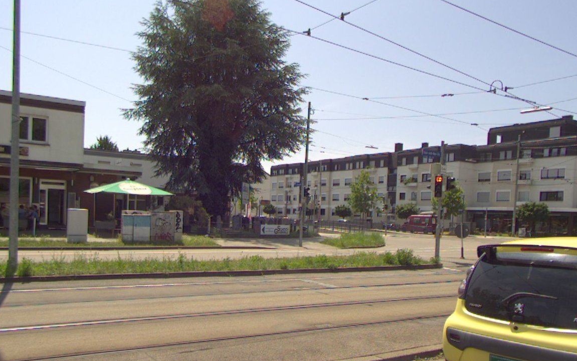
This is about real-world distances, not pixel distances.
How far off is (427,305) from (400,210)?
231ft

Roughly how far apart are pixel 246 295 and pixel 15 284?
4.28m

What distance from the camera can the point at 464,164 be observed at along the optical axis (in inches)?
2993

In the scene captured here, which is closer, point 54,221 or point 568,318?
point 568,318

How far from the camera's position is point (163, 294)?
8399 mm

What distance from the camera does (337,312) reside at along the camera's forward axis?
7.66 meters

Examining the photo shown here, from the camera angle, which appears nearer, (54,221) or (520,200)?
(54,221)

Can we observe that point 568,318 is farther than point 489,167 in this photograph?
No

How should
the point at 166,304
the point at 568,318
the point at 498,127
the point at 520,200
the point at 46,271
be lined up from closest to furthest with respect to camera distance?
the point at 568,318, the point at 166,304, the point at 46,271, the point at 520,200, the point at 498,127

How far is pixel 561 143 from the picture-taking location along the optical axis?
6677 cm

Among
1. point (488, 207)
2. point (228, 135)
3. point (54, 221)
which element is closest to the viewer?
point (54, 221)

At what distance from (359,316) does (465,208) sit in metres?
72.3

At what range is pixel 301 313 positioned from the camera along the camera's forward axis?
24.8 ft

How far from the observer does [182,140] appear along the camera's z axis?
121 ft

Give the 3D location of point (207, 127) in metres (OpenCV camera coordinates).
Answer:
(-6.32, -3.88, 38.27)

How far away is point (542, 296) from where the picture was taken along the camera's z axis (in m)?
4.33

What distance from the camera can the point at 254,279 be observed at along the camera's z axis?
10.8m

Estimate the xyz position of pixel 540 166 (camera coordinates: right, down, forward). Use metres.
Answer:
(33.03, -1.61, 68.71)

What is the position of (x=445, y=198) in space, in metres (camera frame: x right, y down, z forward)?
(19.83, 2.27, 64.62)

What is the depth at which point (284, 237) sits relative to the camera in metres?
28.8

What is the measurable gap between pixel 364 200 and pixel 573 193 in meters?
27.6

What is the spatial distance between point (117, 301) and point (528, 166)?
2817 inches

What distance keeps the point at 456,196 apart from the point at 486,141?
52.2ft
